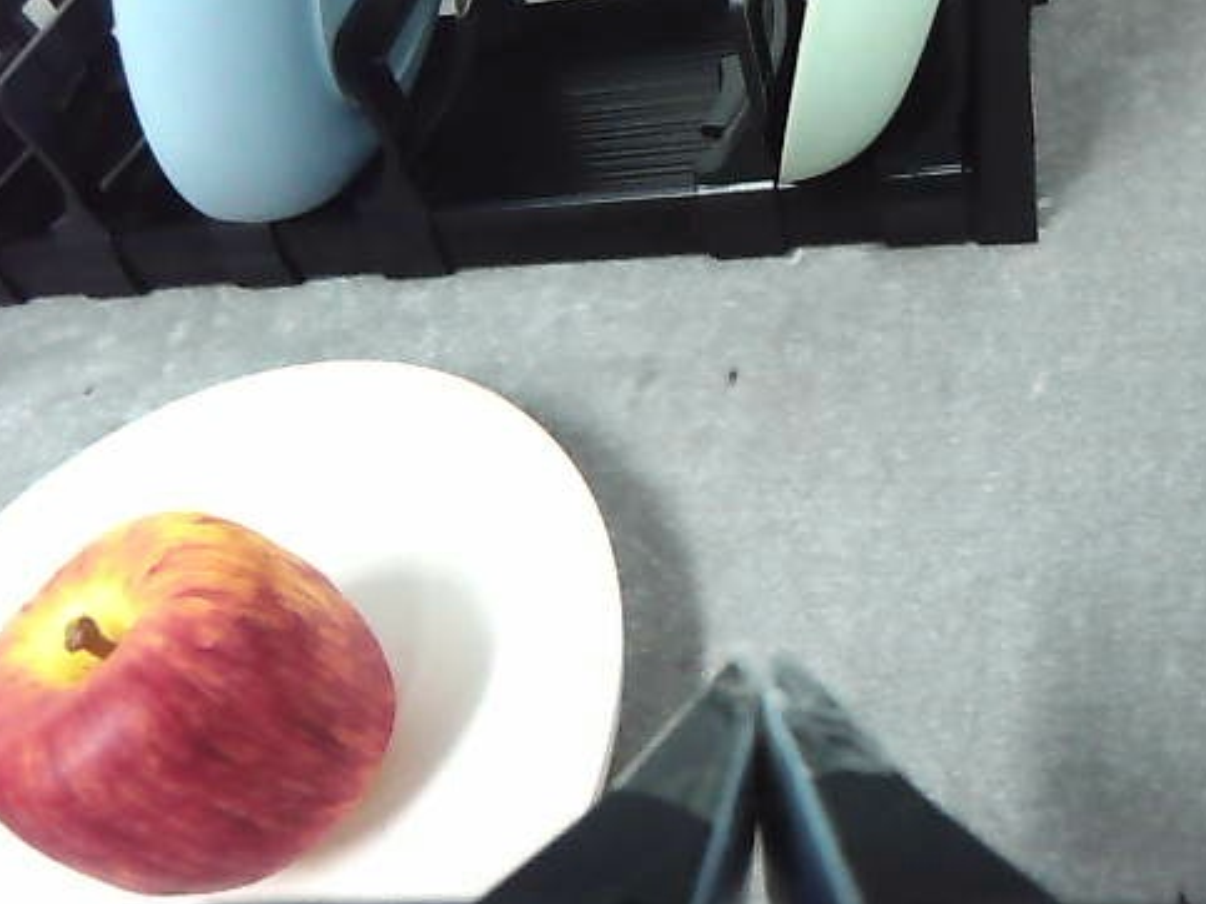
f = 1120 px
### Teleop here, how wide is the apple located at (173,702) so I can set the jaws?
7.5 centimeters.

